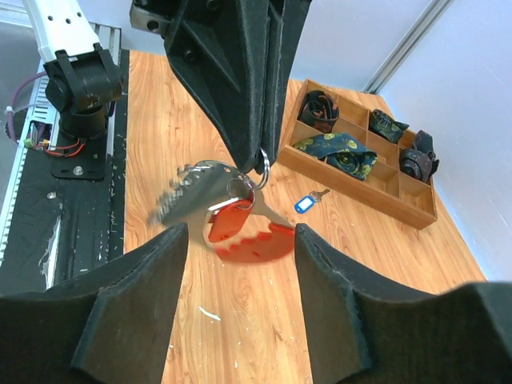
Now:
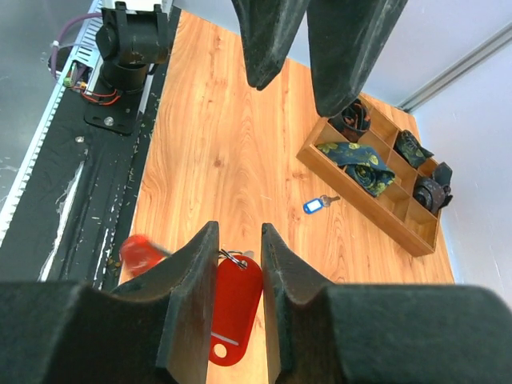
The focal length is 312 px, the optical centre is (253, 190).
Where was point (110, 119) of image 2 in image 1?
[79, 168]
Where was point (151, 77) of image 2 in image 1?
[112, 118]
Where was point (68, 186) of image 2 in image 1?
[48, 245]
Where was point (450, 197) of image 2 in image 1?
[437, 161]
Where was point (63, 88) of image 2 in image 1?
[25, 150]
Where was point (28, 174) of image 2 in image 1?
[4, 243]
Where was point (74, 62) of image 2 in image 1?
[31, 122]
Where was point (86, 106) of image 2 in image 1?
[51, 162]
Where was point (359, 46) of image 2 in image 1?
moved
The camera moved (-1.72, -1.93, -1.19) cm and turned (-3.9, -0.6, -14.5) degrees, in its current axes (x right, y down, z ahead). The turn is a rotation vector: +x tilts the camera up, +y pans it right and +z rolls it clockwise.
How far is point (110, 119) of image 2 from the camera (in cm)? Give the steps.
Same point in image 1: (79, 168)
Lens distortion: small
Without the rotation = (79, 168) rotated by (3.9, 0.6, 14.5) degrees = (95, 104)
Shift in x = 95 - 110 = -15 px
Pixels from centre = 95 - 253 = -158 px
Depth = (focal length × move right - pixels from centre × move ahead) / shift = (312 × (-1.72) - (-158) × (-1.19)) / (-15) = (-536.64 - 188.02) / (-15) = -724.66 / (-15) = 48.3 cm
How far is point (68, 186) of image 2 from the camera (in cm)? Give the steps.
Same point in image 1: (48, 245)
Lens distortion: small
Without the rotation = (48, 245) rotated by (3.9, 0.6, 14.5) degrees = (49, 171)
Shift in x = 49 - 68 = -19 px
Pixels from centre = 49 - 253 = -204 px
Depth = (focal length × move right - pixels from centre × move ahead) / shift = (312 × (-1.72) - (-204) × (-1.19)) / (-19) = (-536.64 - 242.76) / (-19) = -779.4 / (-19) = 41.0 cm
